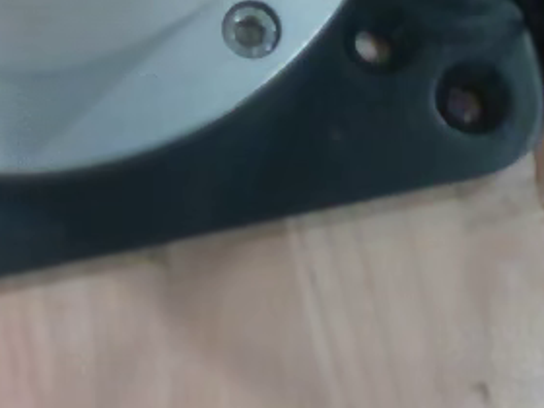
Q1. Calculate the distance from the spot at (160, 28) to the black plate at pixel (51, 210). Spell it out.
A1. Three centimetres.

Q2. Looking at this photo, what's the depth of the black plate at pixel (51, 210)? Spell it out.
A2. Eighteen centimetres.

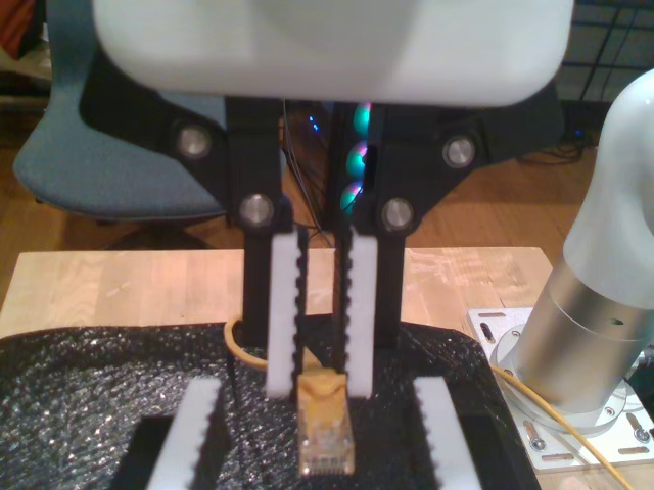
Q3. Calculate the distance from the spot at (372, 261) to the blue chair at pixel (113, 154). Spell it out.
A3. One hundred twenty-two centimetres.

Q4. Looking at this photo, what's the depth of the blue chair at pixel (113, 154)? Spell it out.
A4. One hundred twenty-six centimetres.

